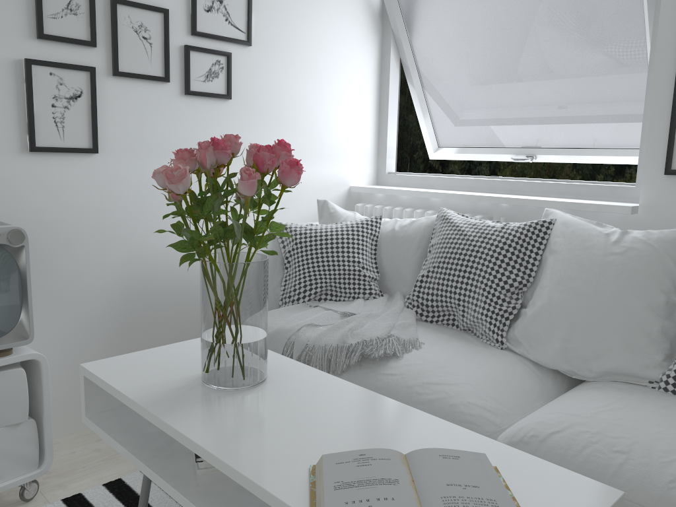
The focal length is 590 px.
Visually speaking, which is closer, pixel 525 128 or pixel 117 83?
pixel 117 83

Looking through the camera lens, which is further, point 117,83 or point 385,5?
point 385,5

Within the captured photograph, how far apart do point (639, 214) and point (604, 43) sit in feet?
2.61

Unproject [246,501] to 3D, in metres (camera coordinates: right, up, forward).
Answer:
(-0.18, -0.50, 1.18)

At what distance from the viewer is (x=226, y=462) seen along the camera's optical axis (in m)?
1.06

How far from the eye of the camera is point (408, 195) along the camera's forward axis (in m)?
2.85

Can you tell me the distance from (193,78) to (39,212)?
0.80 meters

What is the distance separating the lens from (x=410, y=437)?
1.18 meters

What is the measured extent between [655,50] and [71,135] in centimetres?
218

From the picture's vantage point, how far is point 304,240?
7.83 feet

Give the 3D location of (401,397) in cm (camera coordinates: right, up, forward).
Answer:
(18, -42, 170)

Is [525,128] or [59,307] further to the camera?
[525,128]

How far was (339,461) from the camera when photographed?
1016mm

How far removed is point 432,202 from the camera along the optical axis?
9.32 ft

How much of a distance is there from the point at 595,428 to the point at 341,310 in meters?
1.03

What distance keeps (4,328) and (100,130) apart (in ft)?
2.71

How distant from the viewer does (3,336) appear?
5.50 ft

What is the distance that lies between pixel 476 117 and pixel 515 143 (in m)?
0.25

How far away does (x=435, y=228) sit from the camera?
2404 millimetres

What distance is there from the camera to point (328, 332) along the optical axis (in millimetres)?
1969

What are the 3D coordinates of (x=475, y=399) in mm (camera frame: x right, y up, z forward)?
(378, -400, 1607)

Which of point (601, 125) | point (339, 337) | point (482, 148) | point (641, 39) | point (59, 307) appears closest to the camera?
point (339, 337)

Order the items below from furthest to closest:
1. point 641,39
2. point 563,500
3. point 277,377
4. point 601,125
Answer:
point 601,125 > point 641,39 > point 277,377 > point 563,500
